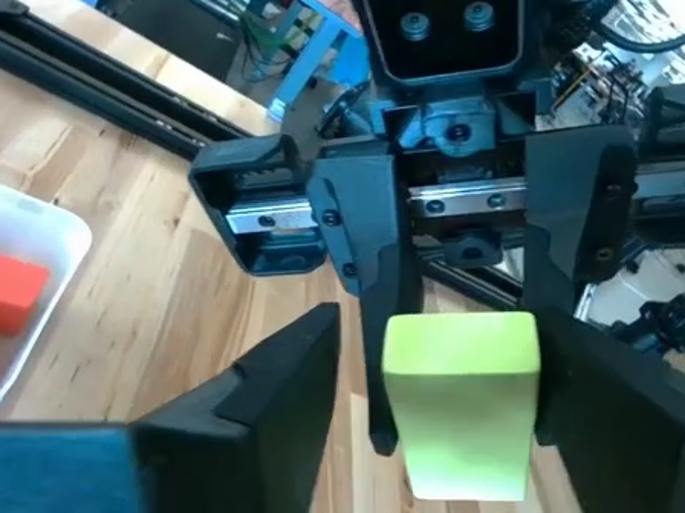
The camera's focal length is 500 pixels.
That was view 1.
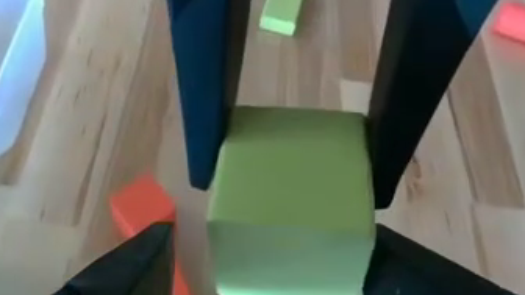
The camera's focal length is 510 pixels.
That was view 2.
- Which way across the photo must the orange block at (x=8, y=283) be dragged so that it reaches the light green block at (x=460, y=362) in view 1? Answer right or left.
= right
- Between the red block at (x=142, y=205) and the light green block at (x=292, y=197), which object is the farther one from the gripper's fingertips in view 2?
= red block
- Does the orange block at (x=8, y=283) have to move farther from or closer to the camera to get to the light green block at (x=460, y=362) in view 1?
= closer
